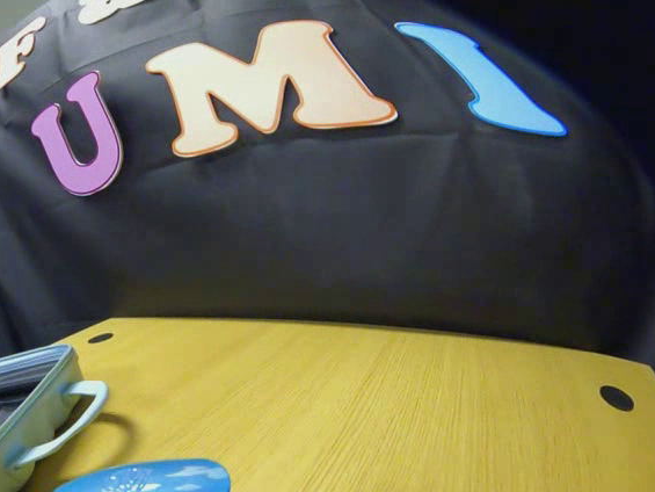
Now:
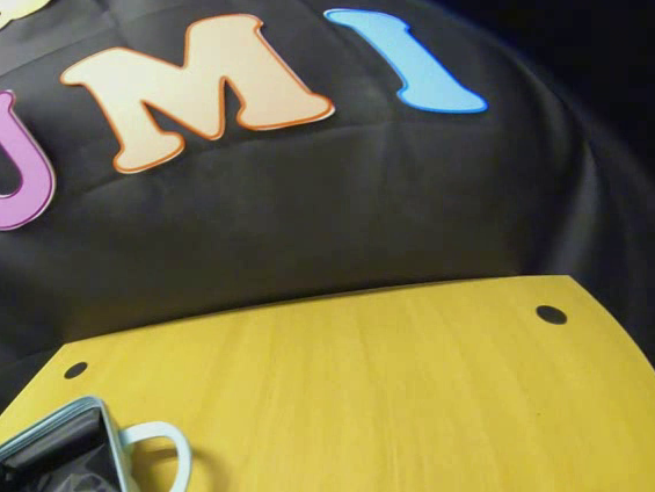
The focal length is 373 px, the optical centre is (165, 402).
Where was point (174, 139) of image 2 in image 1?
[229, 130]
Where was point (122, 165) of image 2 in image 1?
[179, 149]
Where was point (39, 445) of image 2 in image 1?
[12, 376]
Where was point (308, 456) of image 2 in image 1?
[221, 460]
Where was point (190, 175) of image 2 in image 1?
[242, 167]
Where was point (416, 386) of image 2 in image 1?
[402, 426]
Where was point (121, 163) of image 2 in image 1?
[178, 146]
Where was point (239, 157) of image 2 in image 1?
[293, 154]
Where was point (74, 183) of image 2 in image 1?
[140, 162]
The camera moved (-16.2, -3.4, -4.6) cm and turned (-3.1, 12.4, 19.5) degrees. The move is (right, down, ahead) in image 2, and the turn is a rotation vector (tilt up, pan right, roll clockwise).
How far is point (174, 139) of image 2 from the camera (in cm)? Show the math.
Same point in image 1: (229, 130)
Lens distortion: too large to triangulate
Estimated depth ≈ 44.4 cm
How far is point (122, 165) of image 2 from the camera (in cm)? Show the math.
Same point in image 1: (179, 149)
Lens distortion: too large to triangulate
Estimated depth ≈ 49.7 cm
